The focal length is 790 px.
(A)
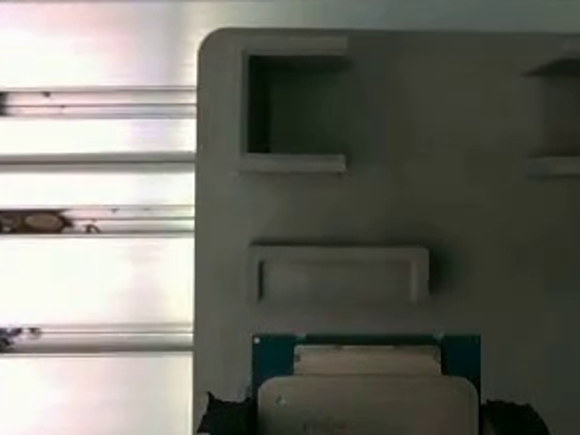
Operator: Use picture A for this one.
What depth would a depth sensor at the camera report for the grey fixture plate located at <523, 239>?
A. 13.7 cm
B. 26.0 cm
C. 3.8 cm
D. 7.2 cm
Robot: B
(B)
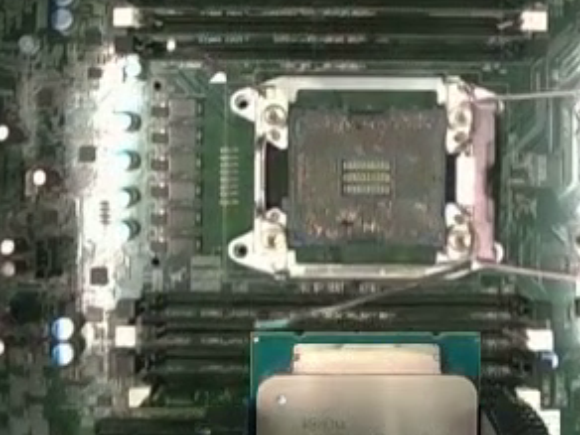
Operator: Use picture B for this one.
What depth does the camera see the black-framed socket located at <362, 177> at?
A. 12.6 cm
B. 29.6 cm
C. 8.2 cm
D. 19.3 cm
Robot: B
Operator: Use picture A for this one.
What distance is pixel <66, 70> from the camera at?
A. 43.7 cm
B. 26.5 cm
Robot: B
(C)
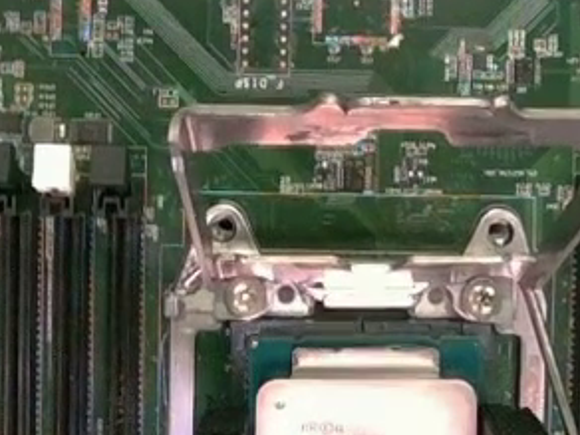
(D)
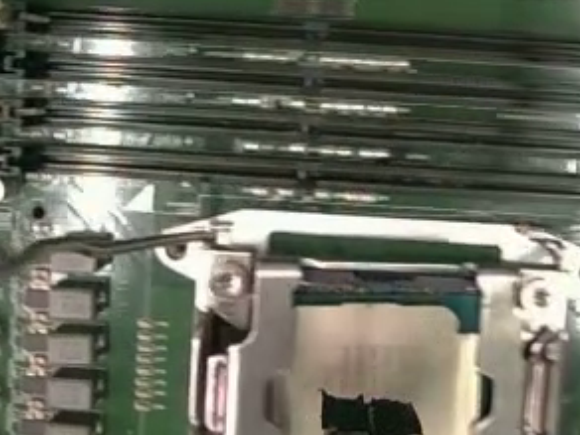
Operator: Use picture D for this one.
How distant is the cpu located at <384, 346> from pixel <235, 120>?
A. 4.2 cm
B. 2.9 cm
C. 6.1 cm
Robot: C
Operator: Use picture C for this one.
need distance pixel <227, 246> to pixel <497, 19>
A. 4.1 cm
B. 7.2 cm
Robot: B
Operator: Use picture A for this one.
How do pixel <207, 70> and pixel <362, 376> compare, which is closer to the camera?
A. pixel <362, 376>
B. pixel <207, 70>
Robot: A
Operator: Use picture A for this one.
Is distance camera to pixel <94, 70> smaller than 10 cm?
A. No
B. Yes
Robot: A
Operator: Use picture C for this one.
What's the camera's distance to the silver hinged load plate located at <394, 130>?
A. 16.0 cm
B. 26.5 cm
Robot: A
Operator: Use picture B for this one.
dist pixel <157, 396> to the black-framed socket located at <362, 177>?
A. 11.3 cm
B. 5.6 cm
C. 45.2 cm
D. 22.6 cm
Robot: A
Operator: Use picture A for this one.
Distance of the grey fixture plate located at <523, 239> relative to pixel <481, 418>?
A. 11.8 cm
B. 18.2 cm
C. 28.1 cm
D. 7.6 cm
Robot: A
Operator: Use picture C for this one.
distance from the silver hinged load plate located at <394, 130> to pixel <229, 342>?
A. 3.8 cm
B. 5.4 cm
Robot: B
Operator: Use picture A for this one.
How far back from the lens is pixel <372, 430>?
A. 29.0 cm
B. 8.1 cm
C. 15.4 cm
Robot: C
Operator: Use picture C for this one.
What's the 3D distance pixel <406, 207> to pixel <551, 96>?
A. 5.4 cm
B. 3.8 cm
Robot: B
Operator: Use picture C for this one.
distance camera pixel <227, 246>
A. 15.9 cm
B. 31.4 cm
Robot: A
